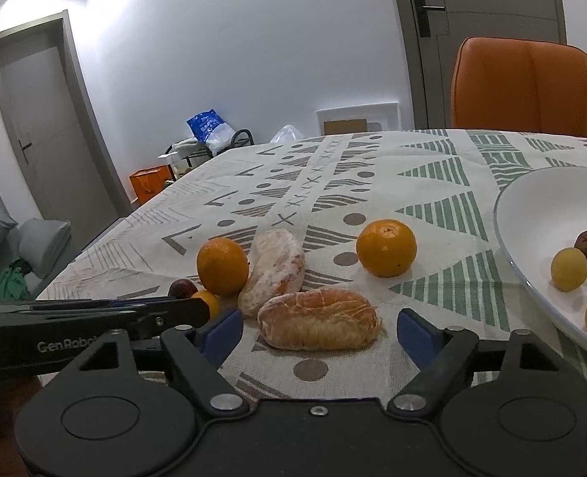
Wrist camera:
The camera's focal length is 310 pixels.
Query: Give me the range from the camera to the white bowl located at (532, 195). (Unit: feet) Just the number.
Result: 0.6
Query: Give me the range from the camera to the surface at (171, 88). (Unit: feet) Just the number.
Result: 6.3
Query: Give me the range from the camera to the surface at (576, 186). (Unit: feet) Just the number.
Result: 0.6
